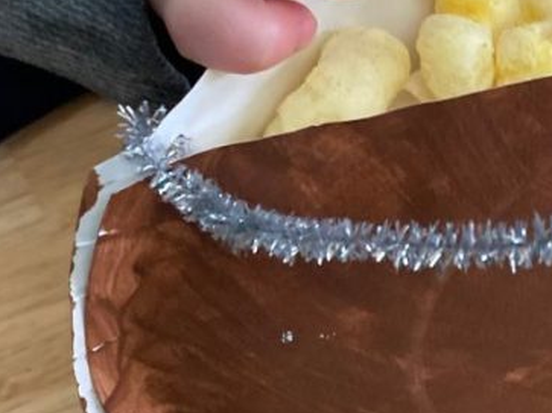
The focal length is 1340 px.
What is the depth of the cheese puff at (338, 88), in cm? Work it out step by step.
Endpoints: (265, 136), (408, 49)
True span ≈ 3.3 cm
Apparent span = sqrt((408 - 265)^2 + (136 - 49)^2) = 167 px
Depth = focal length * true span / apparent span = 1340 * 3.3 / 167 = 26.5 cm
